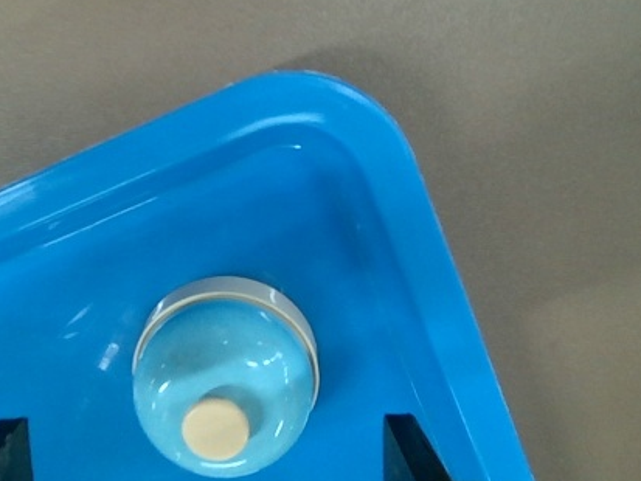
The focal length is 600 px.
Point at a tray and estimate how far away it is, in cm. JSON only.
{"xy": [367, 131], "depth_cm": 16.5}
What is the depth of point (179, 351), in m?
0.182
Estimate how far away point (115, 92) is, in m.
0.198
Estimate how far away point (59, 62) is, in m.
0.196
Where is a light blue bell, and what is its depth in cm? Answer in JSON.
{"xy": [224, 384], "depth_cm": 17.8}
